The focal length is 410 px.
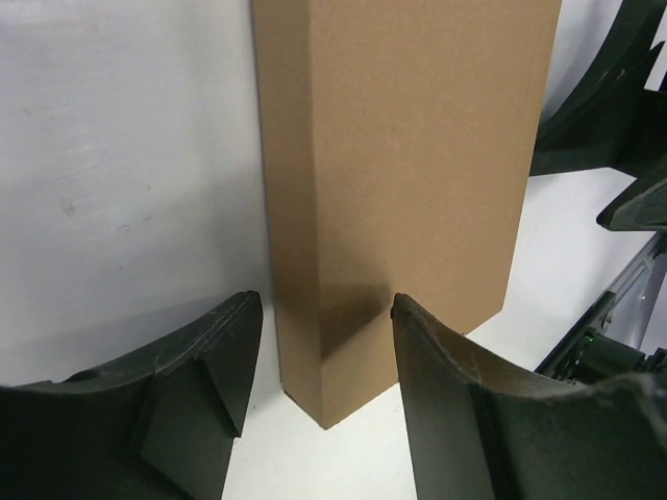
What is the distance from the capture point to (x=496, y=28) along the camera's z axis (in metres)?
0.144

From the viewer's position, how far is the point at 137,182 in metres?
0.114

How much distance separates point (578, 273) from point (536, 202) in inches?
6.69

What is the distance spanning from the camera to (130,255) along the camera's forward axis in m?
0.119

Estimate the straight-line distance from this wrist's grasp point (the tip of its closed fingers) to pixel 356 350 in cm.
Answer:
2.4

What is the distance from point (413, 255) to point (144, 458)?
0.113 metres

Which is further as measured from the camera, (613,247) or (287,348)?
(613,247)

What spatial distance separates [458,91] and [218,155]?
0.085m

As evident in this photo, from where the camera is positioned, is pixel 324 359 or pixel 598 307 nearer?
pixel 324 359

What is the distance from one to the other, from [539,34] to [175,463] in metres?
0.192

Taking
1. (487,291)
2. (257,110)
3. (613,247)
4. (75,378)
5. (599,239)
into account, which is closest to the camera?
(75,378)

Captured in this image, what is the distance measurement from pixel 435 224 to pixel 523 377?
0.301 ft

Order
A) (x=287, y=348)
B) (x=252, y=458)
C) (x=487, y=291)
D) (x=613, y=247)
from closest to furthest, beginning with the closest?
(x=287, y=348)
(x=252, y=458)
(x=487, y=291)
(x=613, y=247)

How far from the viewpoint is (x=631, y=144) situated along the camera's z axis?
0.257m

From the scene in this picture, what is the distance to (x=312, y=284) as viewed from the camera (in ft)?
0.434

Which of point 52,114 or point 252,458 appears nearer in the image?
point 52,114

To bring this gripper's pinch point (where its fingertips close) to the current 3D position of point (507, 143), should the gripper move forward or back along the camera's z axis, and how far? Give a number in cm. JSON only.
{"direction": "forward", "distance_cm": 2.4}

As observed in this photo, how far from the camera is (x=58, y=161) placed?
0.329 ft

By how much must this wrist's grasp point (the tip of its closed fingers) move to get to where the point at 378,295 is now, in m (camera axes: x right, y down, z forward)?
(0.020, -0.001, 0.000)

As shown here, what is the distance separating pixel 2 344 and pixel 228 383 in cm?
5.9

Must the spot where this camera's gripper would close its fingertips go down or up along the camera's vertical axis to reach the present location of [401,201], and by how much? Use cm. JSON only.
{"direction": "up", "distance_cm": 3.4}

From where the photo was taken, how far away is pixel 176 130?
4.57 inches

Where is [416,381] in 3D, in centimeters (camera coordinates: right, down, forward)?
(1.9, 3.1, 9.8)

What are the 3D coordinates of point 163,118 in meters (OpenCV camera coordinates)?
(-0.049, -0.038, 0.112)

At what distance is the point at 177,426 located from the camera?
0.247 ft

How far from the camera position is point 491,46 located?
0.146m

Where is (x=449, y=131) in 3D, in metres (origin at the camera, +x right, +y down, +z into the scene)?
(0.040, -0.044, 0.146)
